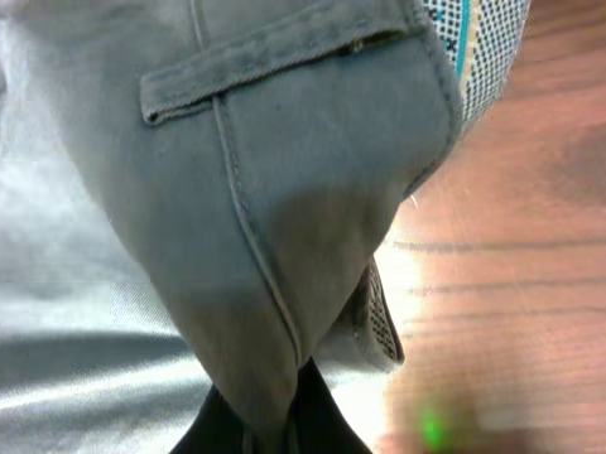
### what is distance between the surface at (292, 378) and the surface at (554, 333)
Looks like 0.189 m.

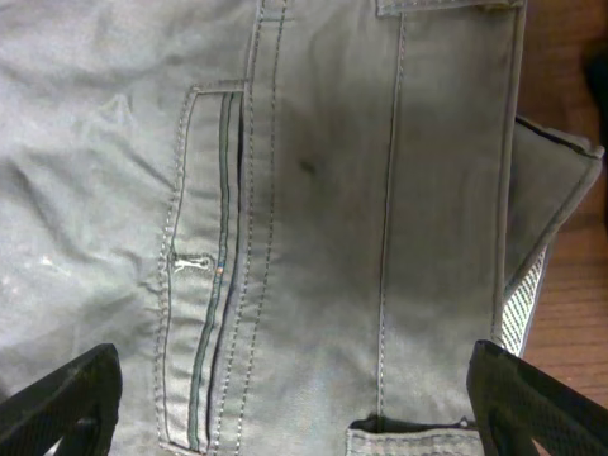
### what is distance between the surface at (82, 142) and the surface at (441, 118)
Looks like 0.158 m.

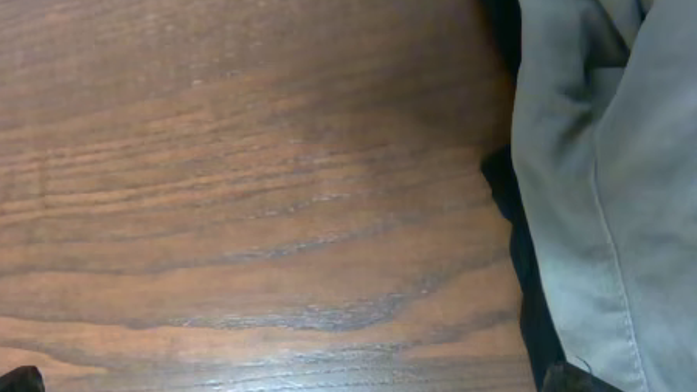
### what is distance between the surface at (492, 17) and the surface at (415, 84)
Looks like 0.041 m.

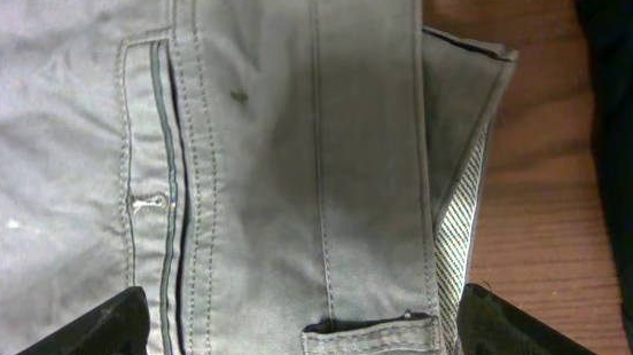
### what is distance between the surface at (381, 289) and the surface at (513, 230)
Looks like 0.067 m.

